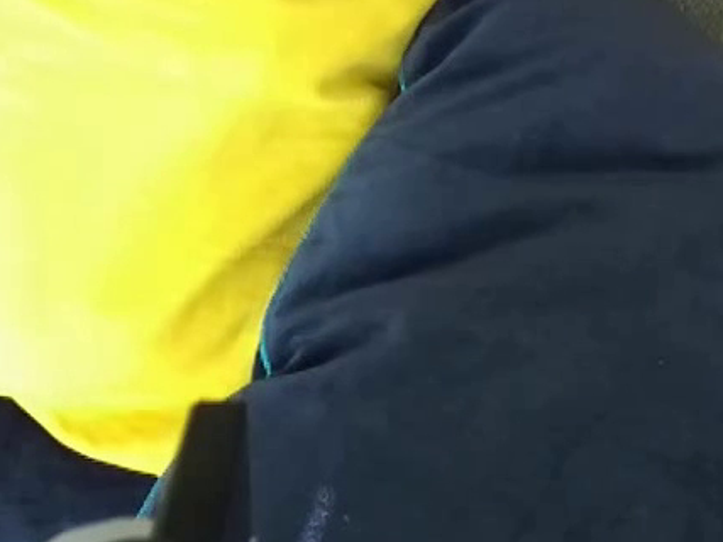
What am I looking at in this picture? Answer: It's a close-up of a bright yellow, cushion-like piece of fabric beside wrinkled dark navy fabric, with part of a dark gripper near the bottom edge.
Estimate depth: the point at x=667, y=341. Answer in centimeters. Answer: 48.8
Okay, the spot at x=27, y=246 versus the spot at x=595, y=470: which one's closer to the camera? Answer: spot at x=595, y=470
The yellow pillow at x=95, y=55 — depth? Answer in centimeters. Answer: 55.5
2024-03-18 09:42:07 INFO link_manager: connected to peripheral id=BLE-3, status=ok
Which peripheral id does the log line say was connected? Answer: BLE-3
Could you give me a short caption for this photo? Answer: Yellow and navy fabric up close
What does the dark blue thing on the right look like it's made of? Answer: It looks like soft, wrinkled fabric.
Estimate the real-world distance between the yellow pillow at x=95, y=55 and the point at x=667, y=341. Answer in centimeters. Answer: 27.8
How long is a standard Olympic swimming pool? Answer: An Olympic swimming pool is 50 metres long.
